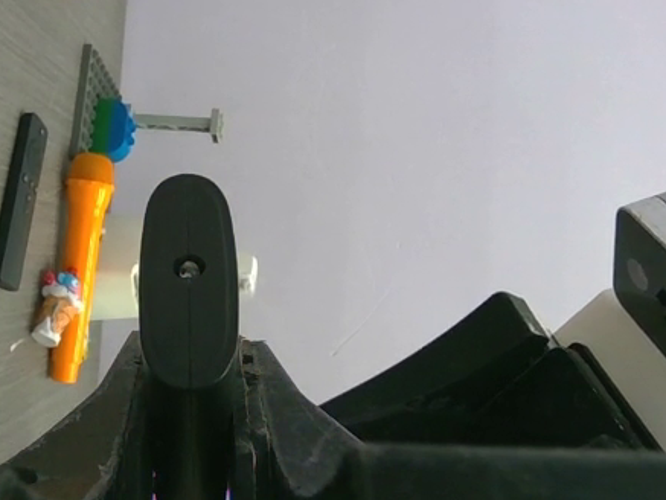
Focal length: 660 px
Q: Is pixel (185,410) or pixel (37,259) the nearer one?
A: Pixel (185,410)
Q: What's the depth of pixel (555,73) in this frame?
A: 0.93 m
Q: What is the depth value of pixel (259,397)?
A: 0.10 m
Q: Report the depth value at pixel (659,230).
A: 0.19 m
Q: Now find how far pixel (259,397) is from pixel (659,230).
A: 0.14 m
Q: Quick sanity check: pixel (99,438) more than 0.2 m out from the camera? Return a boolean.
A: False
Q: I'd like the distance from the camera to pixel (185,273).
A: 0.10 m
